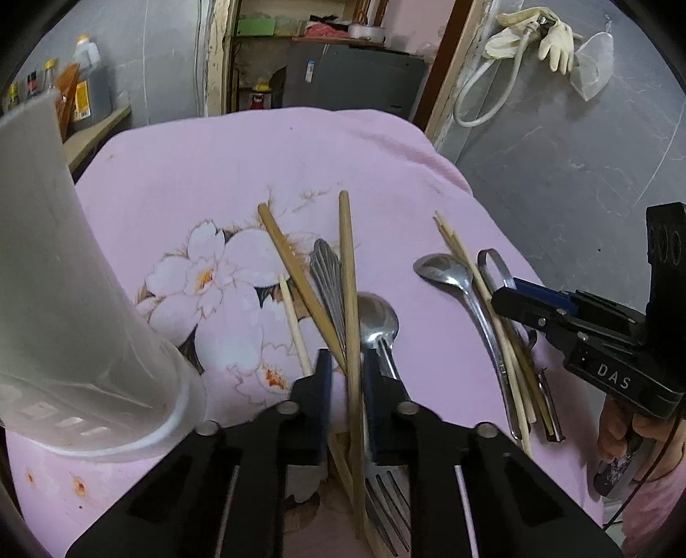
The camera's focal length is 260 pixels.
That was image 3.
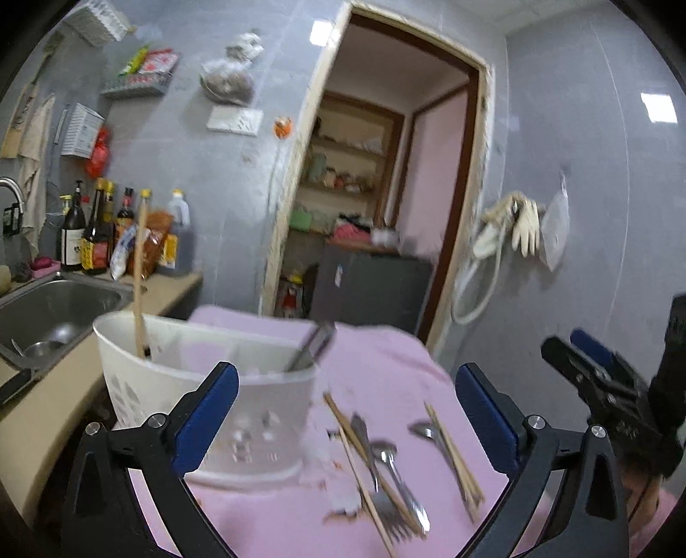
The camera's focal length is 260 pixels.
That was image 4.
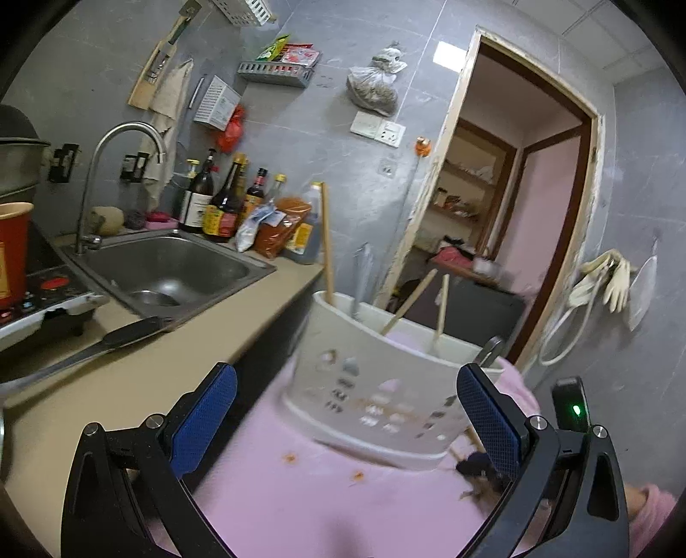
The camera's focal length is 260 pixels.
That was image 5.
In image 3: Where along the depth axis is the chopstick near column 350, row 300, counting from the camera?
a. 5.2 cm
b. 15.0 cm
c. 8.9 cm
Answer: b. 15.0 cm
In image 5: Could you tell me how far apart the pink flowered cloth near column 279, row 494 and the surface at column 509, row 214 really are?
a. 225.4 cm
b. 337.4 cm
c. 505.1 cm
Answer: a. 225.4 cm
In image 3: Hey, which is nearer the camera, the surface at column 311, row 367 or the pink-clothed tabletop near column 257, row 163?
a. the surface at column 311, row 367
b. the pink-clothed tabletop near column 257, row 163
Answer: a. the surface at column 311, row 367
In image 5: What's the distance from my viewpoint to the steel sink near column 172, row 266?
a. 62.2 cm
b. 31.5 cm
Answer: a. 62.2 cm
